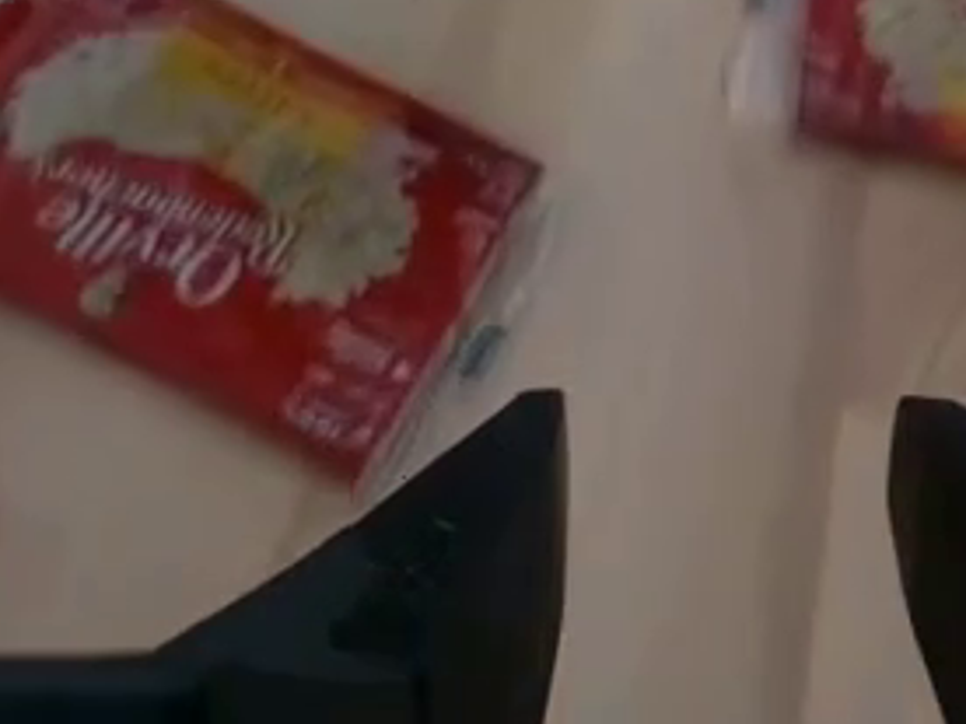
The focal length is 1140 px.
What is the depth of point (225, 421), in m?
0.287
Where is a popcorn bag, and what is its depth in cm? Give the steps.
Location: (134, 166)
Edges: (94, 338), (259, 22)
Size in the image = sqrt((259 - 94)^2 + (338 - 22)^2) = 356 px
Physical size ≈ 10.0 cm
Depth = focal length * physical size / size in the image = 1140 * 10.0 / 356 = 32.0 cm
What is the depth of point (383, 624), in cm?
6.3
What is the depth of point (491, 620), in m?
0.072
